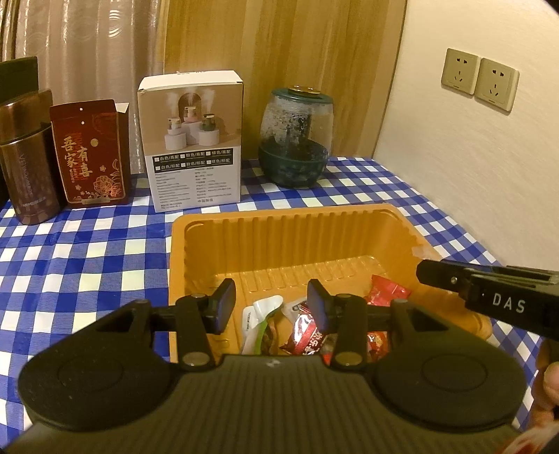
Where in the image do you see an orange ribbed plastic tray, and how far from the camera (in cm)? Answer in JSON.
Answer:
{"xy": [287, 231], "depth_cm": 28.2}

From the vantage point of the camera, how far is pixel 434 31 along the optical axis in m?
0.365

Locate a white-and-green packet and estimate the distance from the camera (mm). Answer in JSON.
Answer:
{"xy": [259, 314], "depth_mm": 217}

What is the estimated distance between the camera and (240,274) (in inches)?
11.15

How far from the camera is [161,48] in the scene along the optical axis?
1.100ft

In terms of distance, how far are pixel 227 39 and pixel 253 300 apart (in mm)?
402

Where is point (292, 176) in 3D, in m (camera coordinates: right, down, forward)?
(0.032, -0.073, 0.425)

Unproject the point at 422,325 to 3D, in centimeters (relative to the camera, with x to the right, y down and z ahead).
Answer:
(5.3, 3.7, 7.6)

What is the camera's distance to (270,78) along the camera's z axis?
42.7cm

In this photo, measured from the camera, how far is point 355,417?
0.131ft

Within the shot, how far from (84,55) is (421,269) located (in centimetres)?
140.9

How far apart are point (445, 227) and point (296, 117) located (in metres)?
0.340

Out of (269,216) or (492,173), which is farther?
(492,173)

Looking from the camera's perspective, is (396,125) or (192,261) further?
(396,125)

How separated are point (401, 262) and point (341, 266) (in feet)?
0.247

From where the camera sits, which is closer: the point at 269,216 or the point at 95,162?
the point at 269,216

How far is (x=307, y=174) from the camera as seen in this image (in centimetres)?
42.6

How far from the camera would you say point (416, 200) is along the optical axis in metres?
0.480

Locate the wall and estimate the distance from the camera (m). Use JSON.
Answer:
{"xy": [454, 182], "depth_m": 0.427}

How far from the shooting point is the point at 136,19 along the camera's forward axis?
30.30 inches
